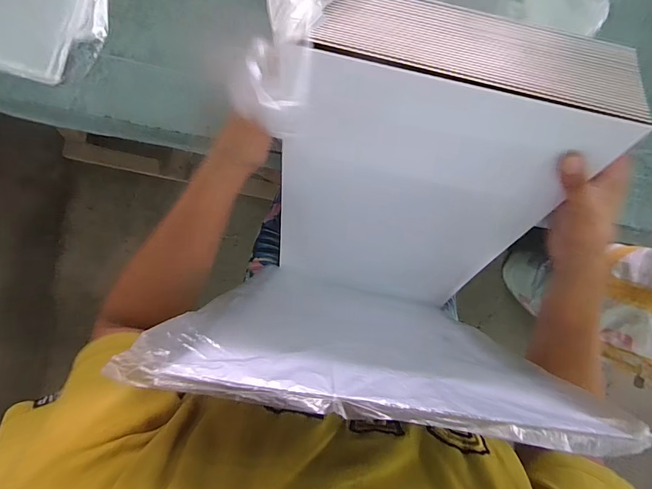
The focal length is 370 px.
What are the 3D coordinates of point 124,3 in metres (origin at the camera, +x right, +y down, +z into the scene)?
(-0.218, -0.263, 0.420)

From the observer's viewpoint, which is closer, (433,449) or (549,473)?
(433,449)

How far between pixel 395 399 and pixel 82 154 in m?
1.14

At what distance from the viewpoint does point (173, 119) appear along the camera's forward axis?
42.7 centimetres

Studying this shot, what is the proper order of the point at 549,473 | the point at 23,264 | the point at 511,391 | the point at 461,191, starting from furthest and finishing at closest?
the point at 23,264
the point at 461,191
the point at 549,473
the point at 511,391

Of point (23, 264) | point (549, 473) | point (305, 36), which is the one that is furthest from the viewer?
point (23, 264)

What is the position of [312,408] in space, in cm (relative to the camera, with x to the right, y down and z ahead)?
(-0.6, 8.0, 18.3)

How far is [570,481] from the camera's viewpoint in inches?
11.58

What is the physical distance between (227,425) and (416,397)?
130mm

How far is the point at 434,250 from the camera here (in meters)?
0.46

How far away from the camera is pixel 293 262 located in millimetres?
501

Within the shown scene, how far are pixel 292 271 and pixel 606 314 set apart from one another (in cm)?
83.9

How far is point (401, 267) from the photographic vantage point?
498 mm

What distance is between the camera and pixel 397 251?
0.48m

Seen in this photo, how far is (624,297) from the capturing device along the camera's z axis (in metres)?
0.86

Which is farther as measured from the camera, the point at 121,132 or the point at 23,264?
the point at 23,264

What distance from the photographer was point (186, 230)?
0.34m

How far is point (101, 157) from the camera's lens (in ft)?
3.47

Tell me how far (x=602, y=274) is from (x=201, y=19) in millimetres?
484

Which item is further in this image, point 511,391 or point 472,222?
point 472,222

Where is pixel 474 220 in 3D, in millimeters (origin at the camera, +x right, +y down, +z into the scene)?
(168, -27, 408)

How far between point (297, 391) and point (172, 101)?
1.211ft

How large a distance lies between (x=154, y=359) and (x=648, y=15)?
2.055 feet
